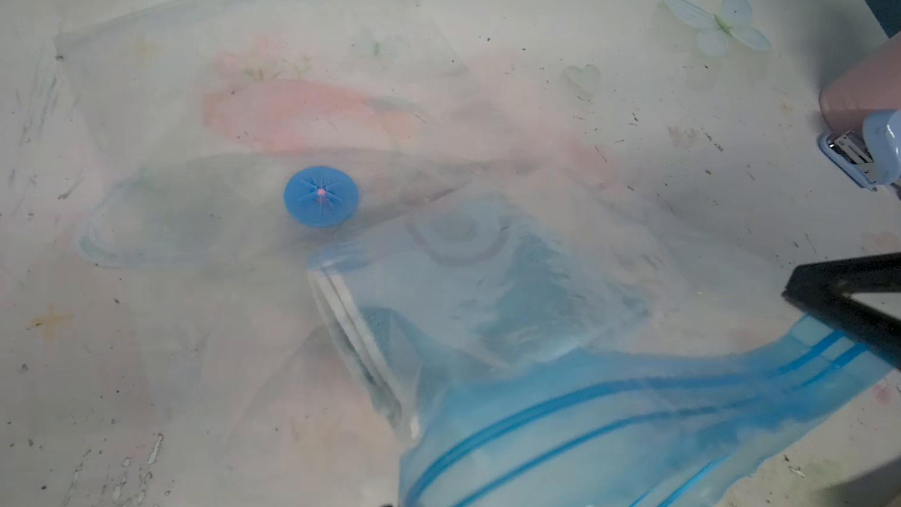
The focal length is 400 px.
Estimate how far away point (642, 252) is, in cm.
31.9
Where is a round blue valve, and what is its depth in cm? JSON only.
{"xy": [321, 193], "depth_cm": 29.9}
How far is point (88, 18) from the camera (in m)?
0.324
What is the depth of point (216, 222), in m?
0.283
